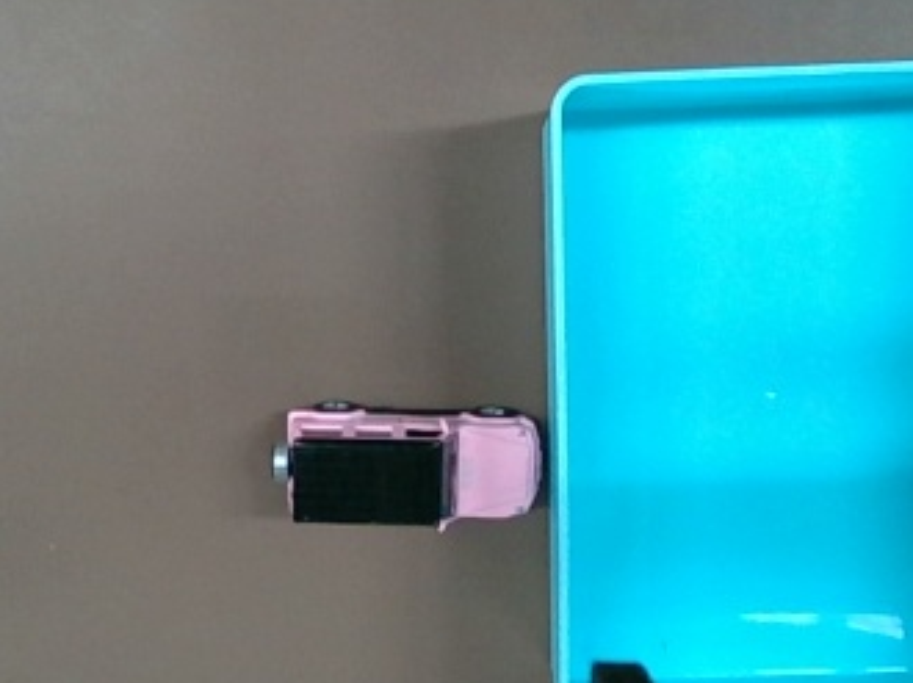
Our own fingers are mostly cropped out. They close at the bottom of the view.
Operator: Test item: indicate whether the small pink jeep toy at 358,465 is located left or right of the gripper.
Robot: right
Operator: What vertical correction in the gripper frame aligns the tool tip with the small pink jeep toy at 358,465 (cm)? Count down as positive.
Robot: 6.3
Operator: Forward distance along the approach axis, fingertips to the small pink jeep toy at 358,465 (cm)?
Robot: 33.6
